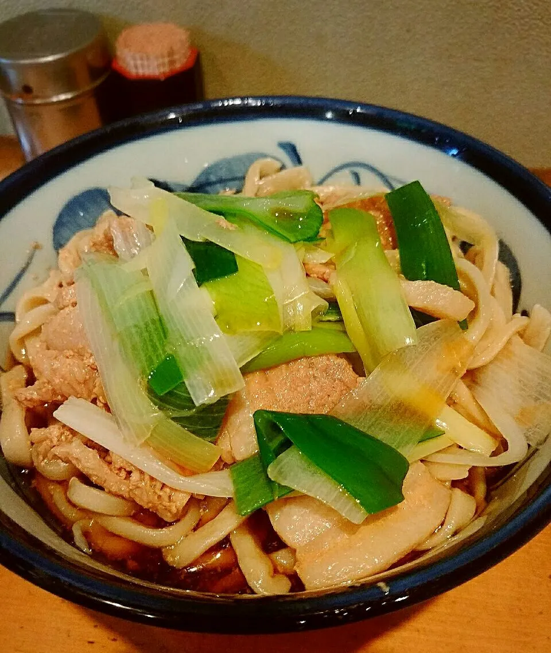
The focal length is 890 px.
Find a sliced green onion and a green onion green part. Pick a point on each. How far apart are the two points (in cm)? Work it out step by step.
Sliced green onion: pixel (190, 321), depth ~ 29.2 cm
Green onion green part: pixel (368, 288), depth ~ 30.4 cm
Offset across the image ~ 6.0 cm
Depth offset = 30.4 - 29.2 = 1.2 cm
Distance = sqrt(offset across the image**2 + depth offset**2) = sqrt(6.0**2 + 1.2**2) = 6.1 cm
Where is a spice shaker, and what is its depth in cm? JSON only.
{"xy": [154, 69], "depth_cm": 48.1}
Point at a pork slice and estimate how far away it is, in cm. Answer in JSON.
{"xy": [376, 535], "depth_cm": 27.5}
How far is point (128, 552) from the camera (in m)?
0.299
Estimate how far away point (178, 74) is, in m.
0.483
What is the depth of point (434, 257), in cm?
31.9
